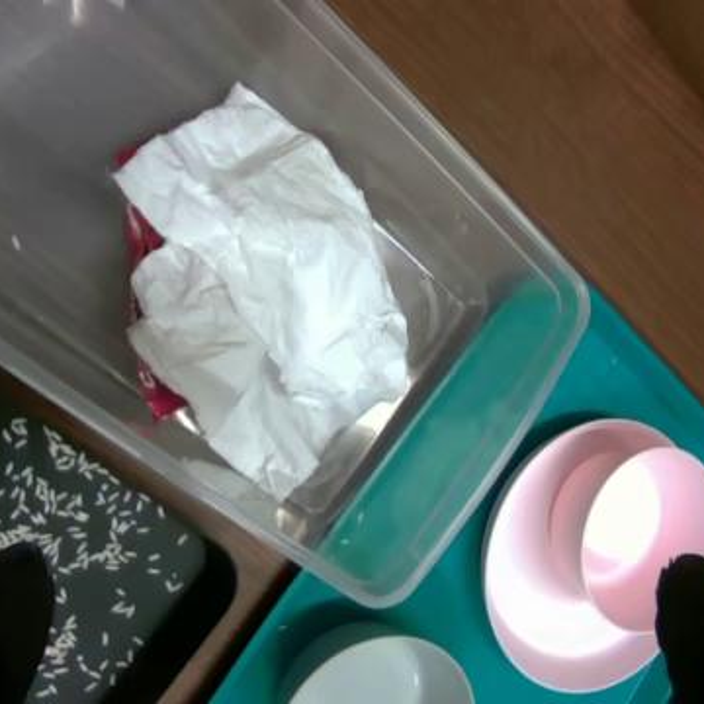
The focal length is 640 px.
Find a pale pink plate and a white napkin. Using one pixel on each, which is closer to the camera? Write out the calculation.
Pale pink plate: at (572, 652), depth ≈ 44.3 cm
White napkin: at (270, 331), depth ≈ 30.6 cm
Depths: 30.6 < 44.3
Closer: white napkin
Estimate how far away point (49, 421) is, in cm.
32.0
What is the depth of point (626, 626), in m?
0.42
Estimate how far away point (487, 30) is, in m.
0.40
